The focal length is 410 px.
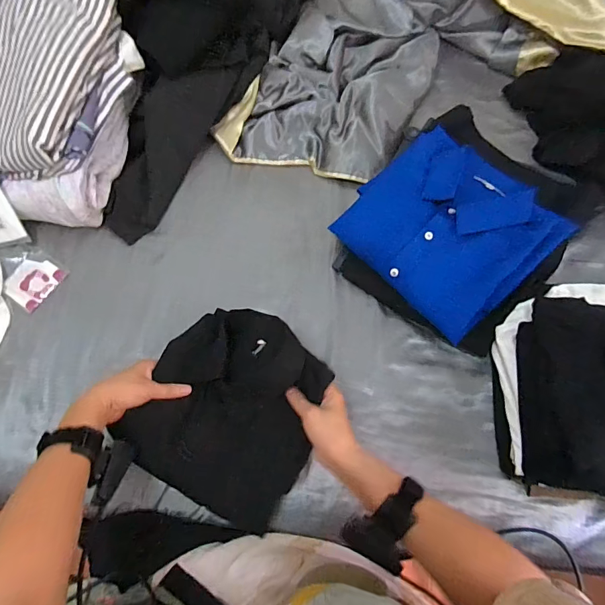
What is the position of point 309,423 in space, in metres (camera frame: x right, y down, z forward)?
(0.008, 0.144, 0.488)

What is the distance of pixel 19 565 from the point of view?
0.341 m

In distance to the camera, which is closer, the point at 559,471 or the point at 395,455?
the point at 559,471

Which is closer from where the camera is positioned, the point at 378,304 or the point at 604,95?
the point at 378,304

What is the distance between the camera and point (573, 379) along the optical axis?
0.506 metres

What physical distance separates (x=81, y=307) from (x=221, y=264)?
0.229m

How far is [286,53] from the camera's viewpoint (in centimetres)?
78.0

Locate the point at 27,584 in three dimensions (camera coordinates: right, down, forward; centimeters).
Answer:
(-22.5, 23.1, 33.6)

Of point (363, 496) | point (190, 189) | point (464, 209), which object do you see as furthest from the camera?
point (190, 189)

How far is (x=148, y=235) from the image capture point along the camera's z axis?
70.6 cm

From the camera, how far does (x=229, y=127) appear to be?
2.530 feet

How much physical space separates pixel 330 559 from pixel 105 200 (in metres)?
0.649

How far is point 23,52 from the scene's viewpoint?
64.4 cm

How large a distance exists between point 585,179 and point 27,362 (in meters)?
0.952

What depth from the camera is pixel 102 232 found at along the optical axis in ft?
2.311

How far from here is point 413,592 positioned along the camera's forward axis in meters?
0.486

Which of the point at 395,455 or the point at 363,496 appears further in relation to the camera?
the point at 395,455

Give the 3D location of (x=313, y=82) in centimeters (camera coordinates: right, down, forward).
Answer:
(2.0, -40.7, 75.9)

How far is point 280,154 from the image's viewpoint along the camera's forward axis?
2.516 feet

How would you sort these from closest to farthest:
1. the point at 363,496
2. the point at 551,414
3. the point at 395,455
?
the point at 363,496 → the point at 551,414 → the point at 395,455

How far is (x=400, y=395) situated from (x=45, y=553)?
0.449 meters

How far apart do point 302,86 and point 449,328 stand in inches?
20.31

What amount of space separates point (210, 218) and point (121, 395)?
0.348 metres
